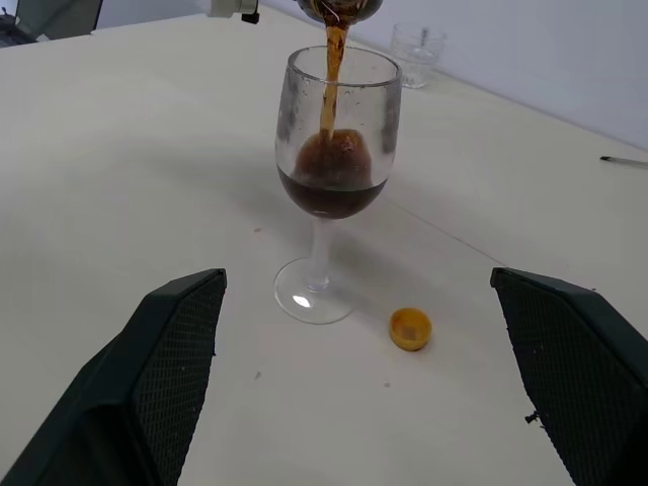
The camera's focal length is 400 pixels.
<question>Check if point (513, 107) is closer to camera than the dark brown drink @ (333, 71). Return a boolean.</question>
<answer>false</answer>
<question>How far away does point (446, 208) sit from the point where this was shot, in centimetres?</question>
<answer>about 42.2 centimetres</answer>
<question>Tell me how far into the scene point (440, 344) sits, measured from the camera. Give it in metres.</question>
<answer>about 0.297 metres</answer>
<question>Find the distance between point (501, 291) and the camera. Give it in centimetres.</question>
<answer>about 10.0 centimetres</answer>
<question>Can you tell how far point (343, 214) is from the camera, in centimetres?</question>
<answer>about 23.0 centimetres</answer>
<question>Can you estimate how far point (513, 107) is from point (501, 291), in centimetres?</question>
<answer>about 63.0 centimetres</answer>
